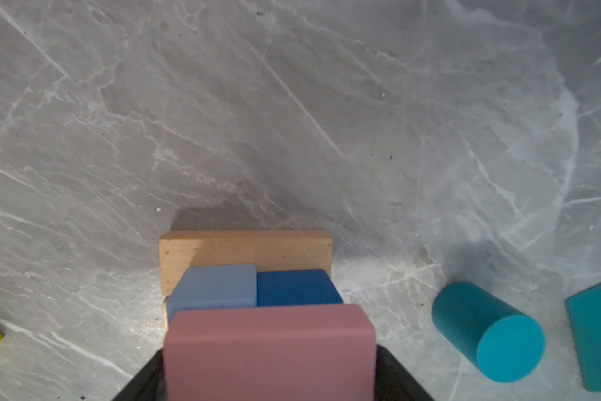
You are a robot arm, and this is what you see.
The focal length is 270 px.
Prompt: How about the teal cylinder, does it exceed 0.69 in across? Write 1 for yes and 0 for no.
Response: 1

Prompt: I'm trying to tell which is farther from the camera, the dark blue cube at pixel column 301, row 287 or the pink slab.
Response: the dark blue cube

